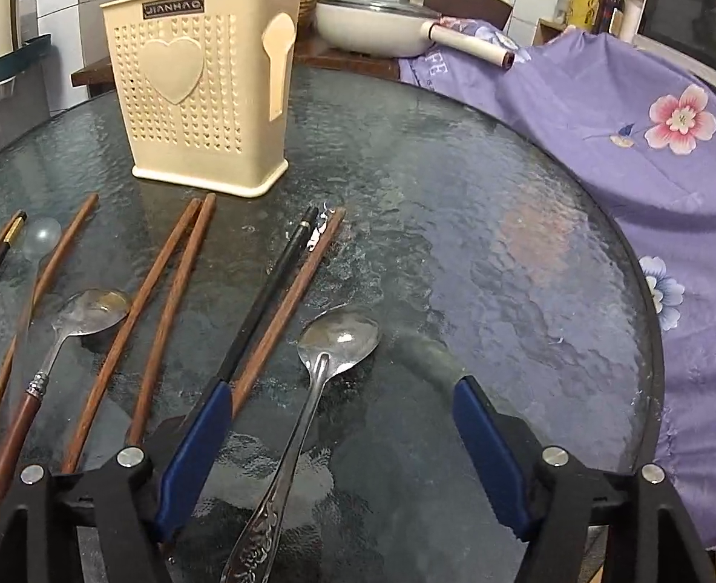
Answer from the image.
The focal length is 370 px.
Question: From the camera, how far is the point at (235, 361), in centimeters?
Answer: about 17.0 cm

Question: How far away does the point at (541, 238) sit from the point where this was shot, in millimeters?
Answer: about 281 mm

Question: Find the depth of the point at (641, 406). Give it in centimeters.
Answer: about 17.4 cm

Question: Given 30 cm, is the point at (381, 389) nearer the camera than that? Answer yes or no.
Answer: yes

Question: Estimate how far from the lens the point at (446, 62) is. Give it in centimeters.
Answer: about 65.2 cm

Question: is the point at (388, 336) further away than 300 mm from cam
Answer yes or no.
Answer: no

